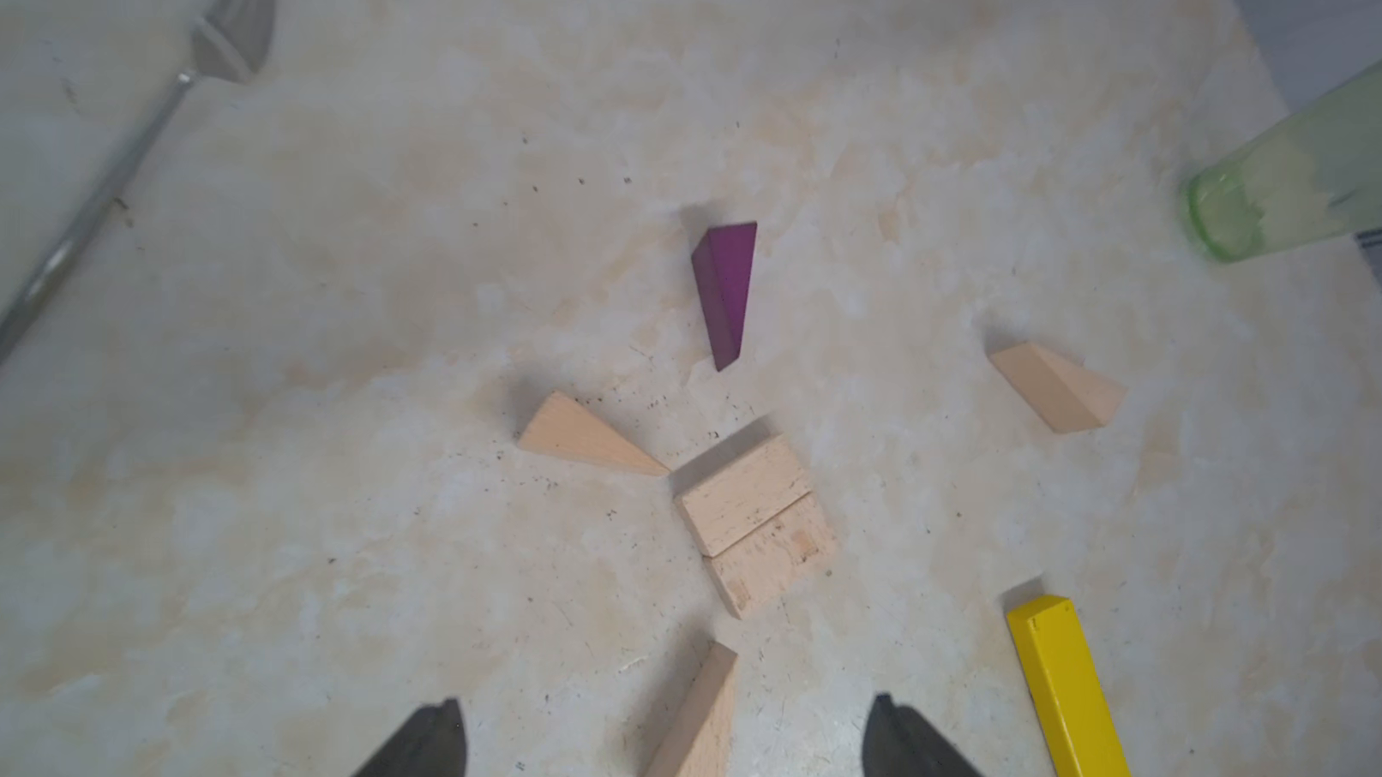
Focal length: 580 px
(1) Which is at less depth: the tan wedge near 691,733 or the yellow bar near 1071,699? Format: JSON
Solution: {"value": "tan wedge"}
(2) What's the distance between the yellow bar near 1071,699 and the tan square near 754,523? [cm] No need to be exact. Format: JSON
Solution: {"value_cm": 18}
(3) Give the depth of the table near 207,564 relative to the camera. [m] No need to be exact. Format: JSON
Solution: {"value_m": 0.22}
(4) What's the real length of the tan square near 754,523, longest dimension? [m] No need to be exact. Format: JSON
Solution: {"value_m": 0.06}
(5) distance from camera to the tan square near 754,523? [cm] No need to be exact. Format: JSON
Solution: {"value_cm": 26}
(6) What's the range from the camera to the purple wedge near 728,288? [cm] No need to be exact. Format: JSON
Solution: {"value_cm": 26}
